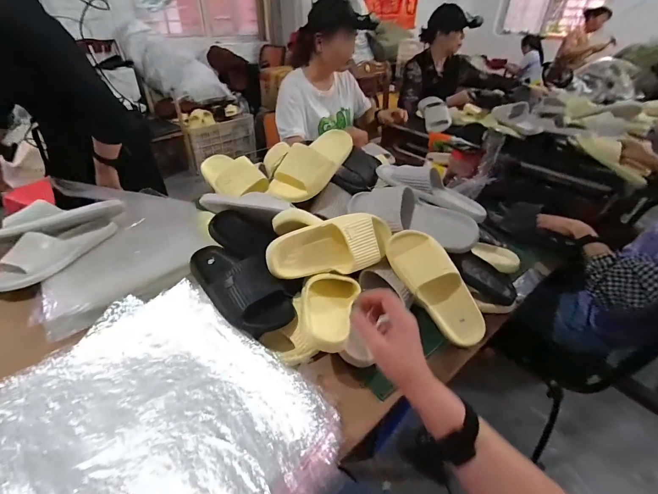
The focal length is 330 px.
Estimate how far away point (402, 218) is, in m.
0.666
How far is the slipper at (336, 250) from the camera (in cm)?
63.7
